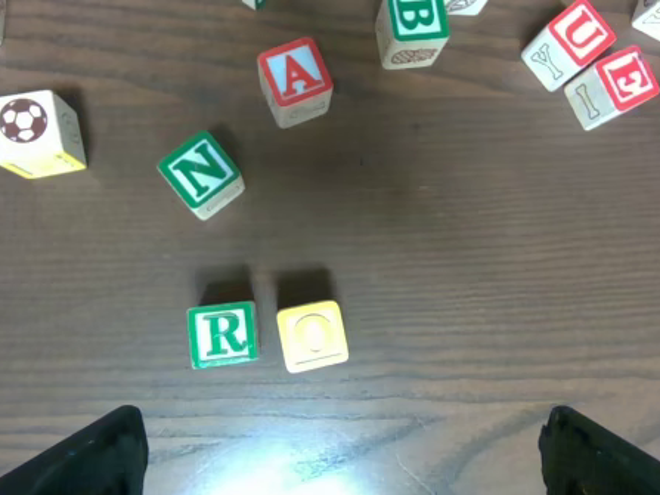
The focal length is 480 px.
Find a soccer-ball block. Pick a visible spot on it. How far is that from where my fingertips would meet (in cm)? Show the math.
Where the fingertips would meet: at (335, 436), depth ≈ 9.5 cm
Soccer-ball block: at (39, 133), depth ≈ 21.9 cm
Forward = object depth − fingertip depth = 21.9 − 9.5 = 12.4 cm
Right of the fingertips ≈ -13.8 cm
Down from the fingertips ≈ -9.5 cm
Distance = √(forward² + right² + down²) = √(12.4² + (-13.8)² + (-9.5)²) = 20.8 cm
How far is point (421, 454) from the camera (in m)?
0.260
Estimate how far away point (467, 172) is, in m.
0.275
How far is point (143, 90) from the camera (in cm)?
25.7
